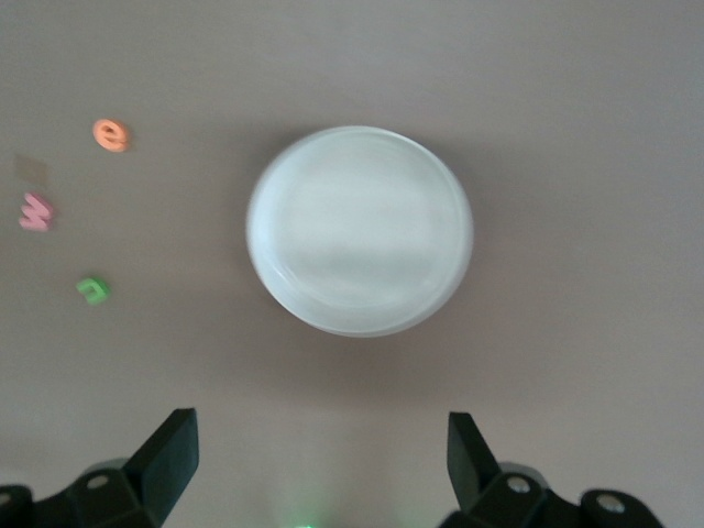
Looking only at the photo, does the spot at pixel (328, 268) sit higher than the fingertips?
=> yes
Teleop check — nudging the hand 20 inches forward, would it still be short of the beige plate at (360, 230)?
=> no
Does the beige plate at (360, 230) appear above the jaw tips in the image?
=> yes
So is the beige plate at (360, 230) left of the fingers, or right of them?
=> right
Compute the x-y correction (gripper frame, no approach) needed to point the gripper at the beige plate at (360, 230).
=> right by 0.7 inches and up by 2.5 inches
